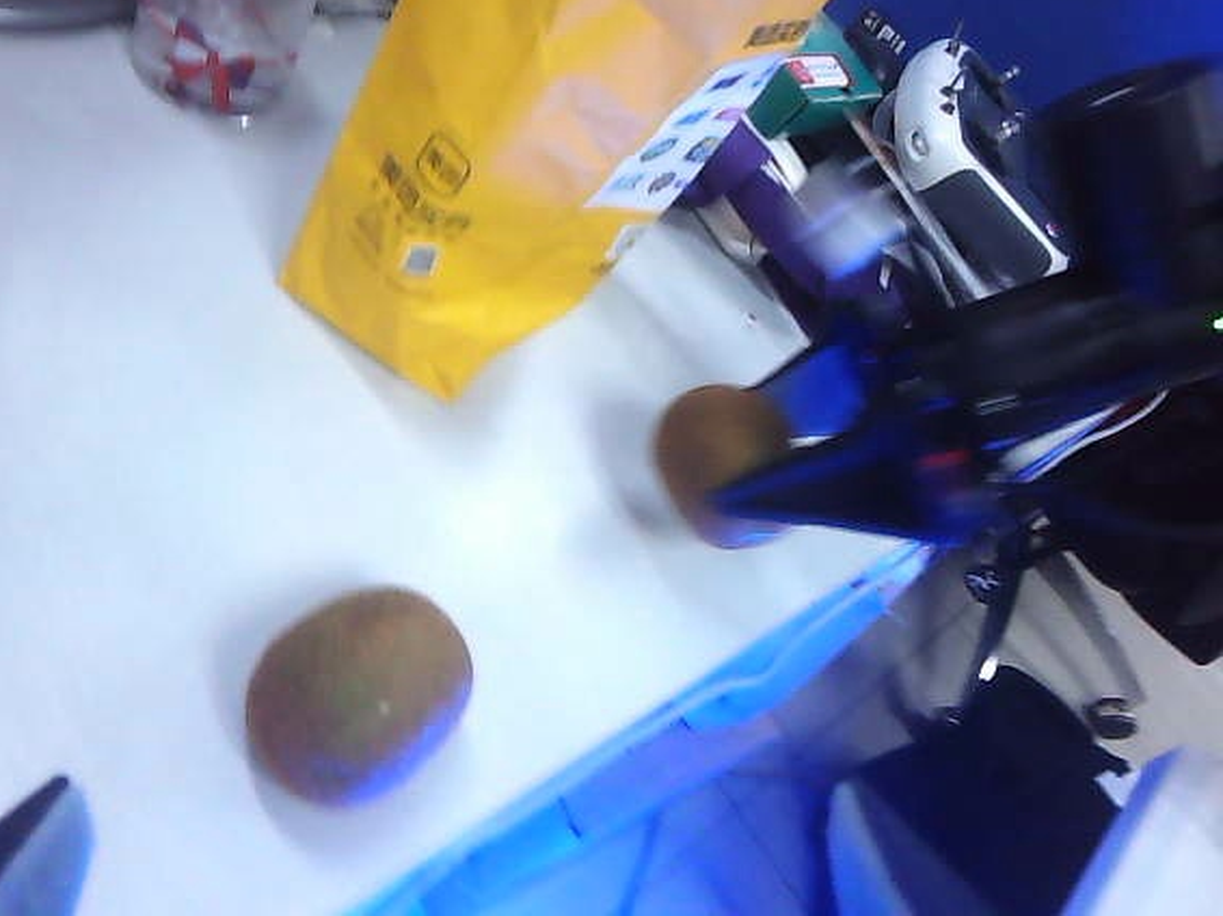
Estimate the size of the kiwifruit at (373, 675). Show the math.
Actual size ≈ 6.8 cm
Endpoints: (275, 774), (440, 609)
Size in the image = sqrt((440 - 275)^2 + (774 - 609)^2) = 233 px
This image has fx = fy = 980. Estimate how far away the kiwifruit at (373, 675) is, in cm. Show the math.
Depth = focal length * actual size / size in the image = 980 * 6.8 / 233 = 28.6 cm
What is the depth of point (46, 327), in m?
0.369
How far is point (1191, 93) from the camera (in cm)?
30.9
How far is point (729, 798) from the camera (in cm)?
117.3
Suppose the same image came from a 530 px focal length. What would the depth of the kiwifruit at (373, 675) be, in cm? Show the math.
Depth = focal length * actual size / size in the image = 530 * 6.8 / 233 = 15.5 cm
